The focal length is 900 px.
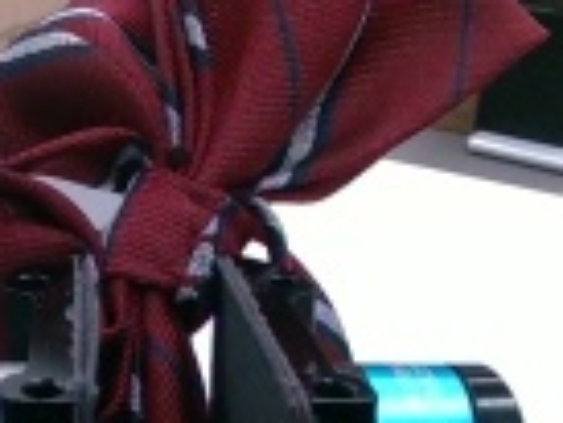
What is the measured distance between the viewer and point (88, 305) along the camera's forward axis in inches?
3.56

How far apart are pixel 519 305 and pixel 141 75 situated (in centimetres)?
43.1

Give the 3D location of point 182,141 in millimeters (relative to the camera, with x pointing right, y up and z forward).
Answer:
(-13, 9, 115)

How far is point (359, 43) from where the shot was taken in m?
0.114

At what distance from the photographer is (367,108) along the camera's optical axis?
0.114 m

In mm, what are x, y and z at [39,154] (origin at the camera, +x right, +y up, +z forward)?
(-31, 8, 113)

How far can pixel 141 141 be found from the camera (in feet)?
0.375

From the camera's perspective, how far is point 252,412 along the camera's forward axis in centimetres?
8.4

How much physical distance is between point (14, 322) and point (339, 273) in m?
0.447

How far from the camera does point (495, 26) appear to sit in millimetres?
113

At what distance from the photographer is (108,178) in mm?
117

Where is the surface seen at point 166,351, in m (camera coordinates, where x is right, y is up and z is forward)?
(-0.012, -0.015, 0.095)

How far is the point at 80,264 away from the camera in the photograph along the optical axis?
3.90 inches

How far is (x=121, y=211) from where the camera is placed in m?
0.106

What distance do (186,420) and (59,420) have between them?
0.078ft
